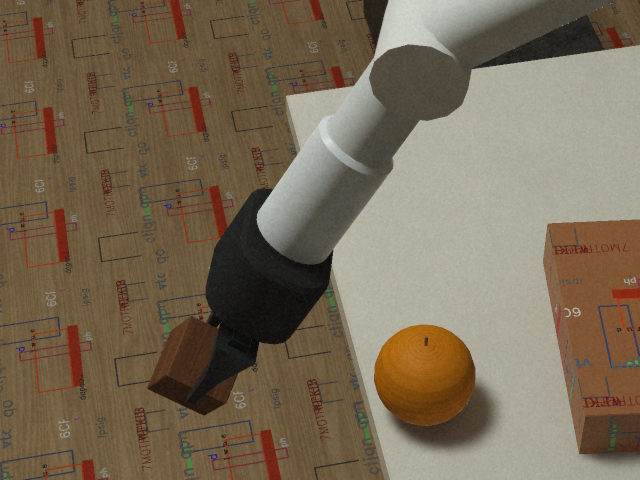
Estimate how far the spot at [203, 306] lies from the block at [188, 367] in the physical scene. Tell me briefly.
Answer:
approx 1.48 m
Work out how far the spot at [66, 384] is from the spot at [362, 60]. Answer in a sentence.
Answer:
The distance is about 0.86 m.
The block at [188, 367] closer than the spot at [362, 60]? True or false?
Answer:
true
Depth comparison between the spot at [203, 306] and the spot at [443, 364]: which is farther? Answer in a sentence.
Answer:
The spot at [203, 306] is deeper.
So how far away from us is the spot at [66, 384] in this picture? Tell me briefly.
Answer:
Depth: 2.35 m.
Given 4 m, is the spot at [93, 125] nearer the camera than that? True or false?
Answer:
true
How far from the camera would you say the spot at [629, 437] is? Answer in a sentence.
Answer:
The spot at [629, 437] sits about 1.26 m away.
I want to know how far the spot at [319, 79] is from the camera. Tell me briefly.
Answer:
2.82 m, roughly.
